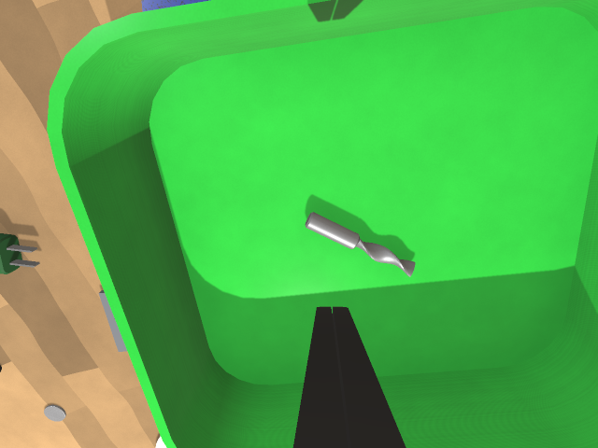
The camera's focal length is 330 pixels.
(1) Along the viewing direction, how far away is the coin located at (55,413)?
1: 0.321 meters 2: 0.473 meters 3: 0.218 meters
Solution: 1: 0.321 meters
(2) how far away is the bin located at (371,151) from the camera in this shot
1: 0.223 meters 2: 0.323 meters
Solution: 1: 0.223 meters
(3) Tell me how far into the scene pixel (84,233) sits, measured from the camera.
1: 0.046 meters 2: 0.085 meters 3: 0.159 meters
Solution: 3: 0.159 meters
